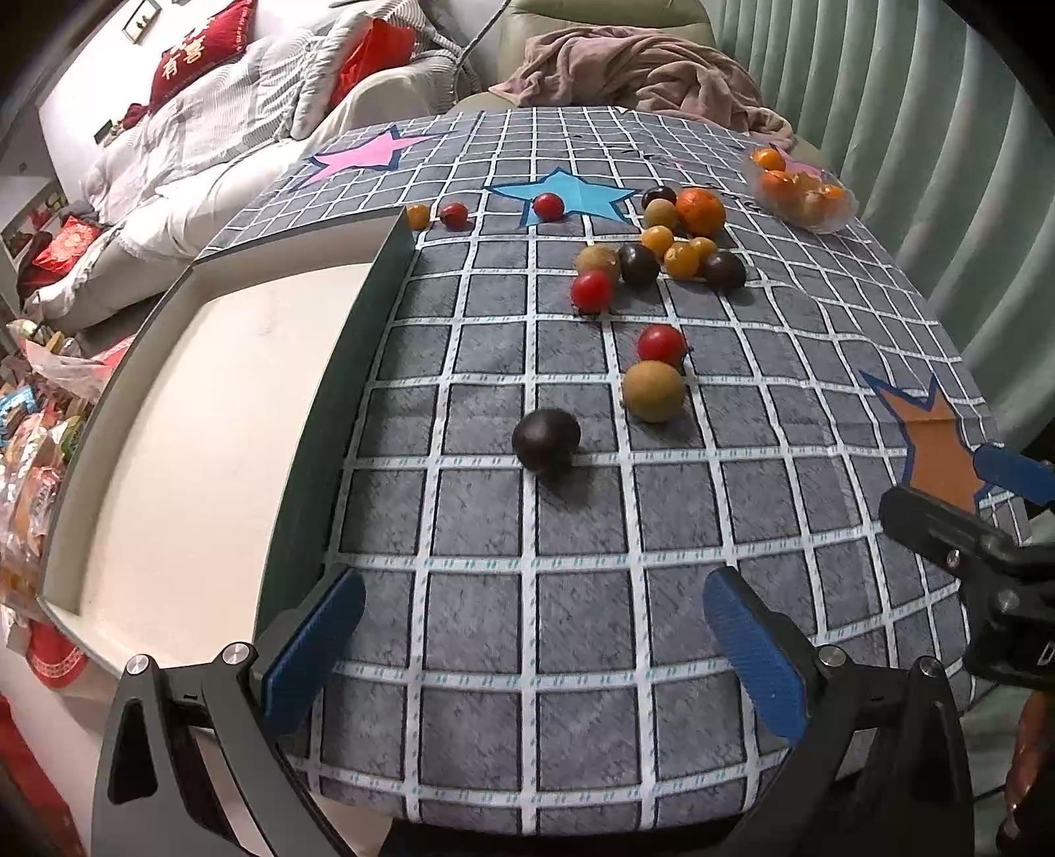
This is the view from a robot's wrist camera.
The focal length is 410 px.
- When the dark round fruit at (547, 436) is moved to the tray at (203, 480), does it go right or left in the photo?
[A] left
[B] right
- A
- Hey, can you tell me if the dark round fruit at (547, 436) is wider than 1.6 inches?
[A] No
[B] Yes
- A
